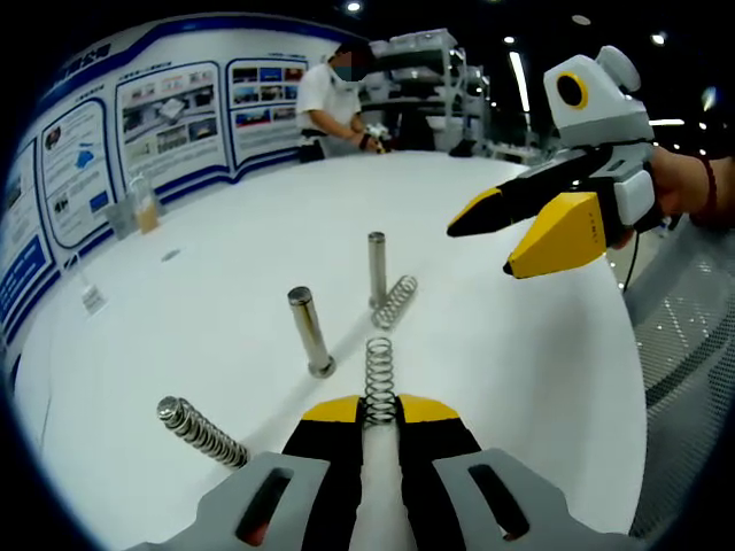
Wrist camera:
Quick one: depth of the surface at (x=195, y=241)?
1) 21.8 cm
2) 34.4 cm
2) 34.4 cm
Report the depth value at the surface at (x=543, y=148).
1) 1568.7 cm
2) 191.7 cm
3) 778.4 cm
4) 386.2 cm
4) 386.2 cm
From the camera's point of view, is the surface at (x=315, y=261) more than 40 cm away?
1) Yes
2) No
2) No
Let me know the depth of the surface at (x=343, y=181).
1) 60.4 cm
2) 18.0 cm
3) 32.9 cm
1) 60.4 cm
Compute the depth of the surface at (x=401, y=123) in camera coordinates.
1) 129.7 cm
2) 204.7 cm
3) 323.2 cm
2) 204.7 cm
